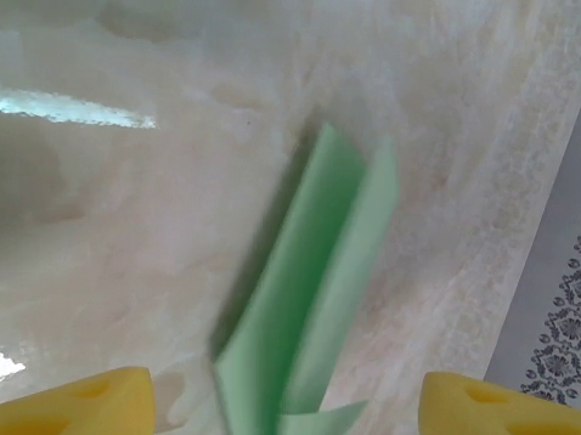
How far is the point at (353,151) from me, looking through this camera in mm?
200 millimeters
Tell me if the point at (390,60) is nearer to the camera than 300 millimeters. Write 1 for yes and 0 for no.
1
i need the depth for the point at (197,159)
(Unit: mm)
137 millimeters
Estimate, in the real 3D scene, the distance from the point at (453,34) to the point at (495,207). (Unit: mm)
213 millimeters
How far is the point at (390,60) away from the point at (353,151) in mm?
42 millimeters
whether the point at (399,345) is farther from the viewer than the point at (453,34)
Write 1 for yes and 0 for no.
1
